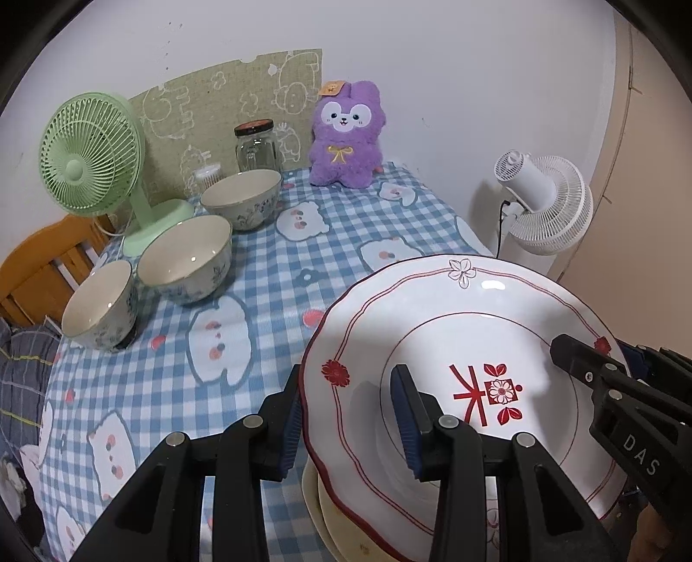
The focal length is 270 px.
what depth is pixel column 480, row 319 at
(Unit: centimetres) Roughly 15.3 cm.
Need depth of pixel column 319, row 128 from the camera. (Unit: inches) Close to 16.1 in.
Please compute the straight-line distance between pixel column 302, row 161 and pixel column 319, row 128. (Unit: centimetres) My estimate is 11.9 cm.
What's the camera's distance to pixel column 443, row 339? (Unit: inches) That's 5.8 in.
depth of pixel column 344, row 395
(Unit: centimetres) Its depth is about 10.7 cm.
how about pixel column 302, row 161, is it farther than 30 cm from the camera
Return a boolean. True
